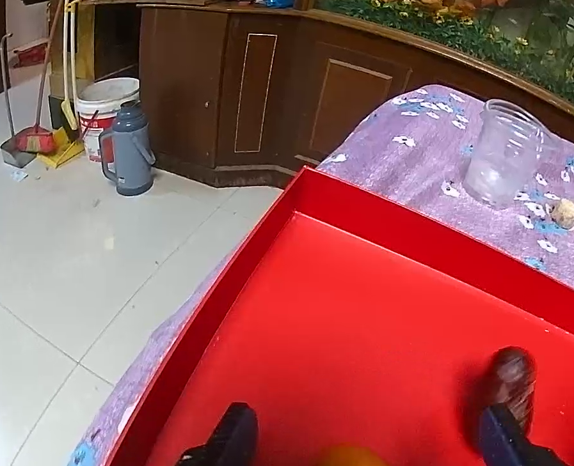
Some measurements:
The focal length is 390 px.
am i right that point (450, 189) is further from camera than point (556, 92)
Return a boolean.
false
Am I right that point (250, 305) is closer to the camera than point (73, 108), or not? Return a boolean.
true
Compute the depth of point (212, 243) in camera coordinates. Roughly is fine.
approx. 1374 millimetres
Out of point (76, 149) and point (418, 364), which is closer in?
point (418, 364)
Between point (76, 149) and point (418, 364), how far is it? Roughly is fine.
approx. 1969 millimetres
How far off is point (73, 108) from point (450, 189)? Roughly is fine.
approx. 1908 millimetres
